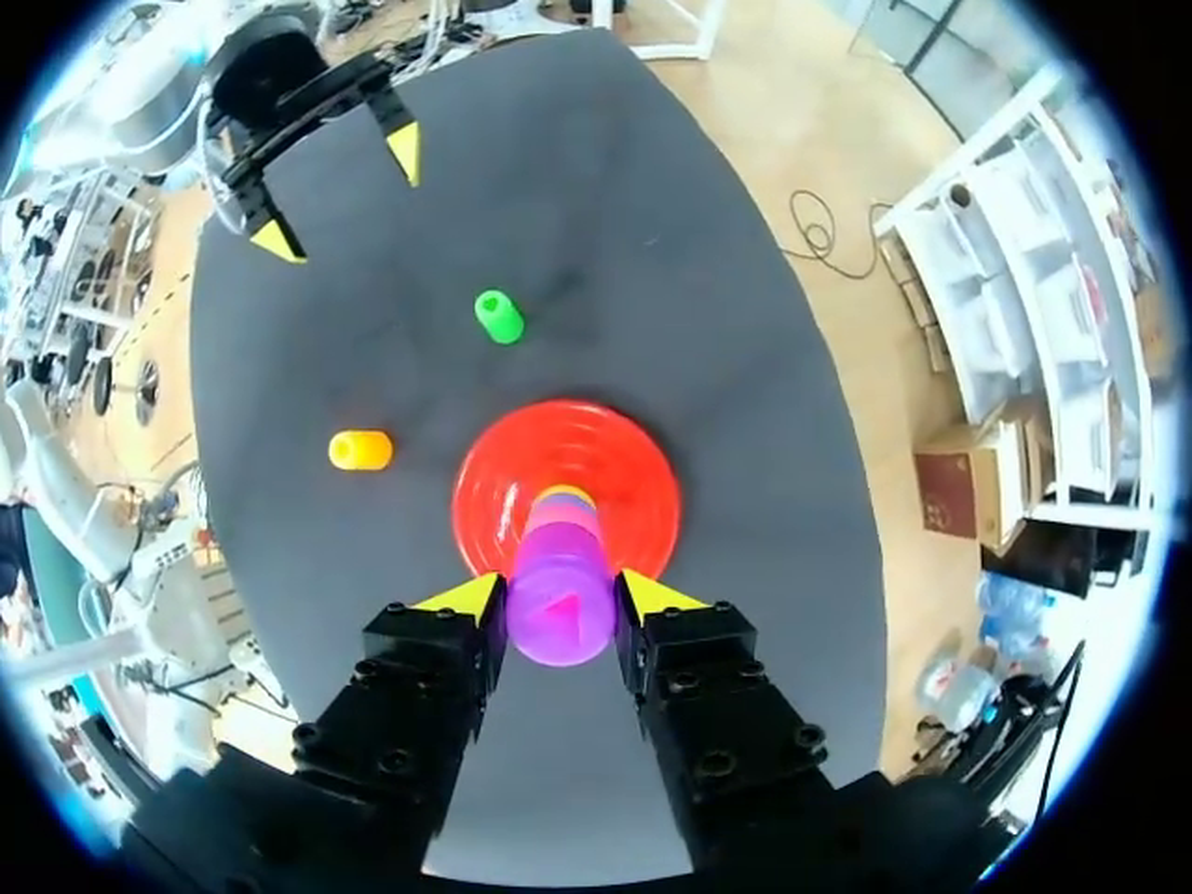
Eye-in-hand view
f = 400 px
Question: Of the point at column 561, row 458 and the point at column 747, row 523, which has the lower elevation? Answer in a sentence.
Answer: Of the point at column 561, row 458 and the point at column 747, row 523, the point at column 747, row 523 is lower.

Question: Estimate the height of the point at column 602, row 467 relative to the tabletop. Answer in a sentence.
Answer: Relative to the tabletop, the height of the point at column 602, row 467 is 2.2 cm.

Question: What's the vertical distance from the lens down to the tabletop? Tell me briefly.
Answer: The camera is 29.7 cm above the tabletop.

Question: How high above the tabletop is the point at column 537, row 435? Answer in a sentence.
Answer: Measured up from the tabletop, the point at column 537, row 435 is at 2.3 cm.

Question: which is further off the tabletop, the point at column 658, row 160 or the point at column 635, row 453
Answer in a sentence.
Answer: The one that's higher is the point at column 635, row 453.

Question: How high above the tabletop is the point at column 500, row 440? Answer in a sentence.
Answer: Relative to the tabletop, the height of the point at column 500, row 440 is 2.1 cm.

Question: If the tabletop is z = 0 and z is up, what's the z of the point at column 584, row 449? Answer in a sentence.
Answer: Measured up from the tabletop, the point at column 584, row 449 is at 2.3 cm.

